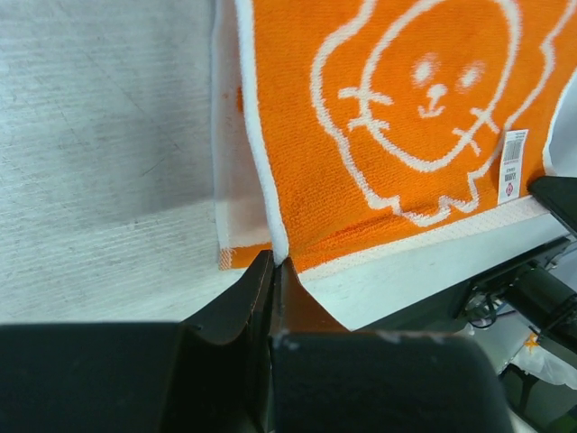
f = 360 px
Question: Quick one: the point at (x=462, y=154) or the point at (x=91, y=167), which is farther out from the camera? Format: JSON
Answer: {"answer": "point at (x=462, y=154)"}

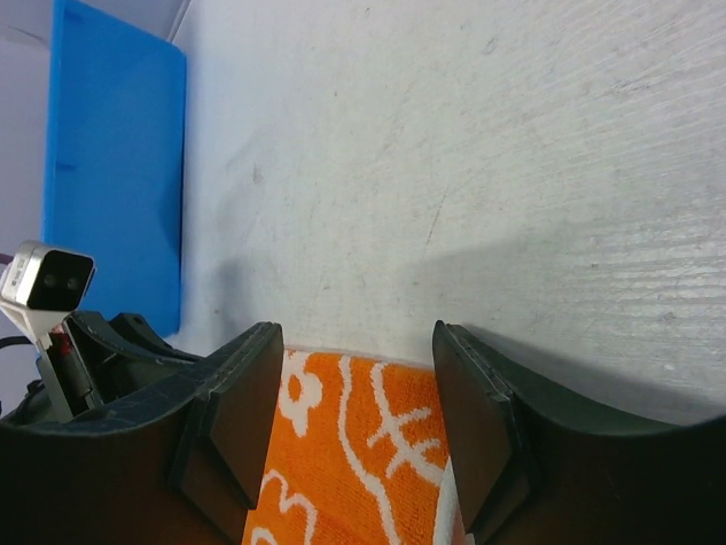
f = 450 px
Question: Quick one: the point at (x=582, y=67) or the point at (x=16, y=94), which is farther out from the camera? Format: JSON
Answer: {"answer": "point at (x=16, y=94)"}

